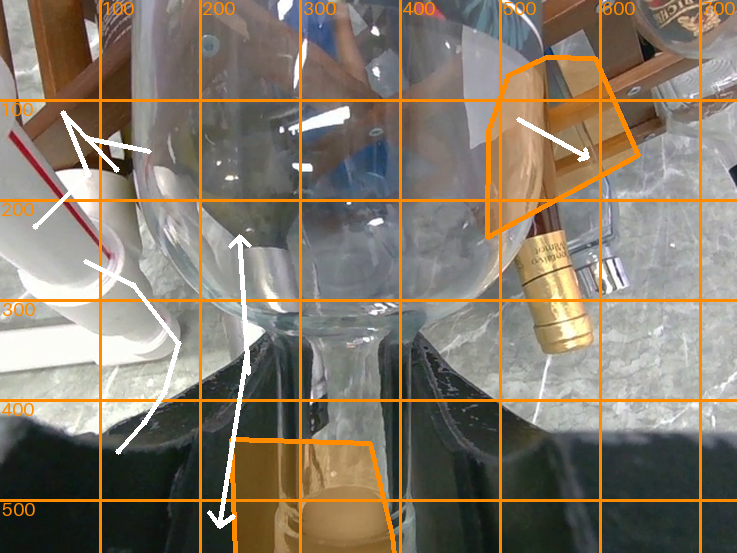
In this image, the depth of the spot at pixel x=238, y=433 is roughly eight centimetres.
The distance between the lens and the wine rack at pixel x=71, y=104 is seventeen centimetres.
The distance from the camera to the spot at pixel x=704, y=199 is forty-seven centimetres.
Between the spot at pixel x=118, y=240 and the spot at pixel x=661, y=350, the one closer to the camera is the spot at pixel x=118, y=240.
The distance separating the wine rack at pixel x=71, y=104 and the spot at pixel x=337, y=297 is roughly thirteen centimetres.
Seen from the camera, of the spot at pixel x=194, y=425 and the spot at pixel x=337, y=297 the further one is the spot at pixel x=337, y=297.
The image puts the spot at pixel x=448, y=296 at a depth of eleven centimetres.
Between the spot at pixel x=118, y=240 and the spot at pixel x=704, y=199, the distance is fifty-one centimetres.
